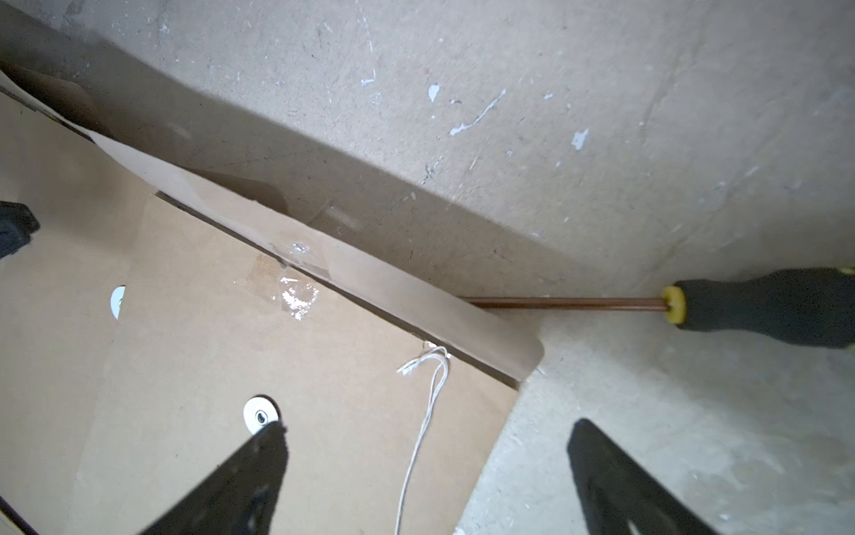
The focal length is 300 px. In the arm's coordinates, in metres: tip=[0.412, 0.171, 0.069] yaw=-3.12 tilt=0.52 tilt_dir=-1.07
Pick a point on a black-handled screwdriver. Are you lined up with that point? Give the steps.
Black-handled screwdriver: pixel (763, 306)
Going straight down, the gripper lands at: (456, 374)
Gap right in the picture ≈ 0.109 m
Gap up in the picture ≈ 0.040 m
Picture right, in the arm's axes = (cos(yaw), sin(yaw)) = (cos(-3.12), sin(-3.12)) = (-1.000, -0.022)
Picture up, in the arm's axes = (-sin(yaw), cos(yaw)) = (0.022, -1.000)
Move = gap right × picture right + gap up × picture up = 0.109 × (-1.000, -0.022) + 0.040 × (0.022, -1.000) = (-0.108, -0.042) m
Target = tip + move = (0.412, 0.171) + (-0.108, -0.042) = (0.304, 0.129) m
Distance to move = √((-0.108)² + (-0.042)²) = 0.116 m
Lined up (within 0.02 m)? 0.116 ≥ 0.02, so no
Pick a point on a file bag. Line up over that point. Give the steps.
File bag: pixel (232, 347)
Going straight down, the gripper lands at: (456, 374)
Gap right in the picture ≈ -0.139 m
Gap up in the picture ≈ 0.003 m
Picture right, in the arm's axes = (cos(yaw), sin(yaw)) = (cos(-3.12), sin(-3.12)) = (-1.000, -0.022)
Picture up, in the arm's axes = (-sin(yaw), cos(yaw)) = (0.022, -1.000)
Move = gap right × picture right + gap up × picture up = -0.139 × (-1.000, -0.022) + 0.003 × (0.022, -1.000) = (0.139, 0.000) m
Target = tip + move = (0.412, 0.171) + (0.139, 0.000) = (0.551, 0.171) m
Distance to move = √(0.139² + 0.000²) = 0.139 m
Lined up already (within 0.02 m)? 0.139 ≥ 0.02, so no
